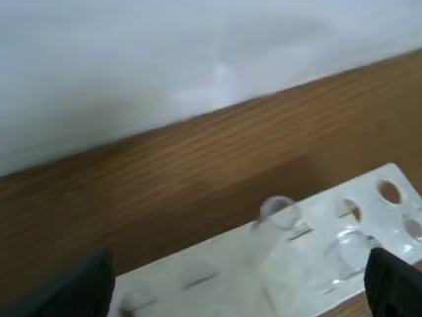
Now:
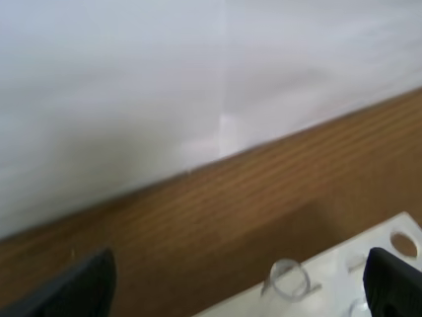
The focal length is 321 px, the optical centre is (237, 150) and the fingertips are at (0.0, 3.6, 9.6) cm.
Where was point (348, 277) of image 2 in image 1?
[336, 220]
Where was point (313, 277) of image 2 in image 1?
[303, 217]
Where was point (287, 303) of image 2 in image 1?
[278, 234]
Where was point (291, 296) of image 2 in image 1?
[283, 227]
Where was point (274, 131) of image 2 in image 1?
[270, 85]
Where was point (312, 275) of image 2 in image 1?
[303, 214]
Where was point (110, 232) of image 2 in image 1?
[106, 174]
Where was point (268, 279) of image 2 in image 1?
[260, 217]
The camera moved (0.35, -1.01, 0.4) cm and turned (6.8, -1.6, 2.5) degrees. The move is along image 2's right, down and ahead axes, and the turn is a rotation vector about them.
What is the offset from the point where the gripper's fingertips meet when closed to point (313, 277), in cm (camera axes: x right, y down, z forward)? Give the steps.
Match in image 1: (303, 217)
Lens distortion: small
With the camera's turn undone = (303, 217) rotated by (-6.8, 1.6, -2.5) degrees = (319, 255)
Parallax in y = 255 − 277 = -22 px
Pixels from centre = 255 − 150 = 105 px
Depth = (focal length × move down − pixels from centre × move ahead) ÷ parallax = (321 × (-1.01) − 105 × 0.4) ÷ (-22) = (-324.21 − 42) ÷ (-22) = -366.21 ÷ (-22) = 16.6 cm
Right of the camera = (x − centre x) × depth ÷ focal length = (313 − 237) × 16.6 ÷ 321 = 3.9 cm
Down from the camera = (y − centre y) × depth ÷ focal length = (277 − 150) × 16.6 ÷ 321 = 6.6 cm
Offset = (right, down, depth) − fingertips = (3.9, 6.6, 16.6) − (0.0, 3.6, 9.6) = (3.9, 3.0, 7.0) cm
Between the fingers? no
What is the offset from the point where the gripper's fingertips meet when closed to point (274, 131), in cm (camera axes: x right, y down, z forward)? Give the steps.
Match in image 1: (270, 85)
Lens distortion: small
With the camera's turn undone = (270, 85) rotated by (-6.8, 1.6, -2.5) degrees = (276, 122)
Parallax in y = 122 − 131 = -9 px, too small to triangulate
Depth ≈ 32.5 cm
Right of the camera = (x − centre x) × depth ÷ focal length = (274 − 237) × 32.5 ÷ 321 = 3.7 cm
Down from the camera = (y − centre y) × depth ÷ focal length = (131 − 150) × 32.5 ÷ 321 = -1.9 cm
Offset = (right, down, depth) − fingertips = (3.7, -1.9, 32.5) − (0.0, 3.6, 9.6) = (3.7, -5.5, 22.9) cm
Between the fingers? no
